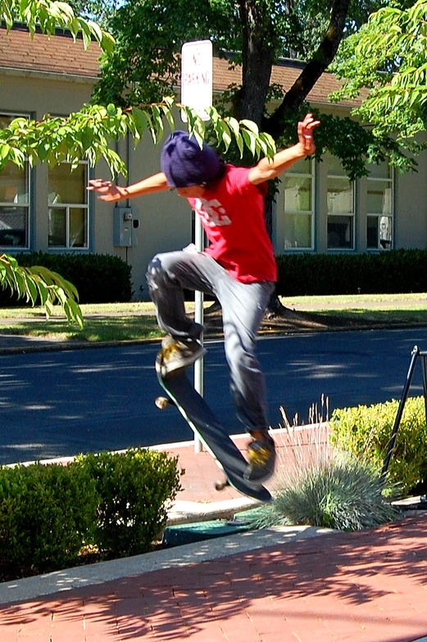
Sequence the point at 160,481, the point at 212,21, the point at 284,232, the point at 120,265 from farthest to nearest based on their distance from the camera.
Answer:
the point at 284,232
the point at 120,265
the point at 212,21
the point at 160,481

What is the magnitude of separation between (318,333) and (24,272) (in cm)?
1524

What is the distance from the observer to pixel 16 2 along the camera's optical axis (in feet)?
15.5

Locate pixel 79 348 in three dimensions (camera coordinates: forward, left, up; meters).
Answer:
(16.66, 2.14, -0.44)

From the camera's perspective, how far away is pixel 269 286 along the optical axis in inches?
195

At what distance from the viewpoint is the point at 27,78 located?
82.1 feet

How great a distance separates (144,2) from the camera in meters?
18.0

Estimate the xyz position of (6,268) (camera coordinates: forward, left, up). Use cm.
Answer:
(454, 90, 23)

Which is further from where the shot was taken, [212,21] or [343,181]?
[343,181]

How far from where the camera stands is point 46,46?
26531mm

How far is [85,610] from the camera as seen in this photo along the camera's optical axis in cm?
490

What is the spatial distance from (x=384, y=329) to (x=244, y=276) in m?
15.9

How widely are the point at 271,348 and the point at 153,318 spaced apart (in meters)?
4.19

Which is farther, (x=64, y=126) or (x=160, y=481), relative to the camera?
(x=160, y=481)

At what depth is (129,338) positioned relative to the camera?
17.4m

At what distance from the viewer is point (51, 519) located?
565 centimetres

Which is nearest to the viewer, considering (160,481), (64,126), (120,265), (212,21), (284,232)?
(64,126)

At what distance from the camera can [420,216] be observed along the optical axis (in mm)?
34094

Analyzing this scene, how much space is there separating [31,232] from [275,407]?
1528 centimetres

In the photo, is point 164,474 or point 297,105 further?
point 297,105

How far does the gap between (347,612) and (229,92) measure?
16806 mm

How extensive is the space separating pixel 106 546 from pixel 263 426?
163cm

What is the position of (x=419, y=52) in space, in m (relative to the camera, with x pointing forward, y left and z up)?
(8.20, -1.61, 2.10)
